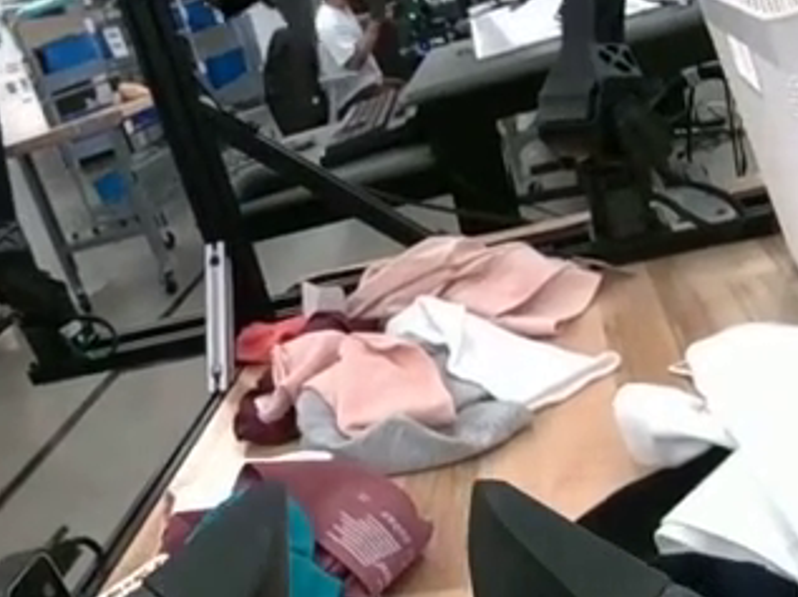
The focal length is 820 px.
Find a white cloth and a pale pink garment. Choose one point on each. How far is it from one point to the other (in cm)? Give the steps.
White cloth: at (527, 371), depth ≈ 56.6 cm
Pale pink garment: at (371, 374), depth ≈ 56.9 cm
Offset across the image ≈ 10.8 cm
Depth offset = 56.9 - 56.6 = 0.3 cm
Total distance = sqrt(offset across the image^2 + depth offset^2) = sqrt(10.8^2 + 0.3^2) = 10.8 cm
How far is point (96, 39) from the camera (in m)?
4.783
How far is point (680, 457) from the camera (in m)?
0.396
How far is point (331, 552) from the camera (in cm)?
41.6
